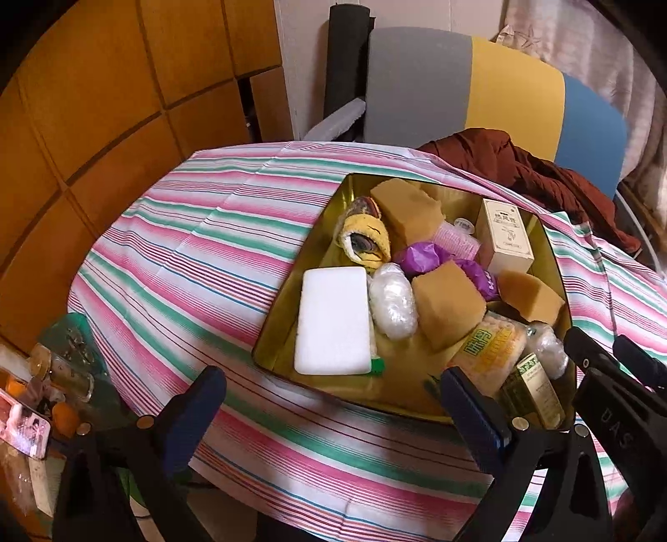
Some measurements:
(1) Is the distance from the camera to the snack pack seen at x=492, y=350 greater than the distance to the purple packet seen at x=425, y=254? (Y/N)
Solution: N
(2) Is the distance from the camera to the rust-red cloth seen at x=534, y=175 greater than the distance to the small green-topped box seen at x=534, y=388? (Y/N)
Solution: Y
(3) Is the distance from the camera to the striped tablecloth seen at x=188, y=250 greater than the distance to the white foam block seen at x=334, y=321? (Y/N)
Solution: Y
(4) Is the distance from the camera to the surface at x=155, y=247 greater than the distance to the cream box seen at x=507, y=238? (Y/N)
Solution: Y
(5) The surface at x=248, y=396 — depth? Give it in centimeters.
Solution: 21.1 cm
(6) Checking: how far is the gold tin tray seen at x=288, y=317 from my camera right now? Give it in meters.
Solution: 0.234 m
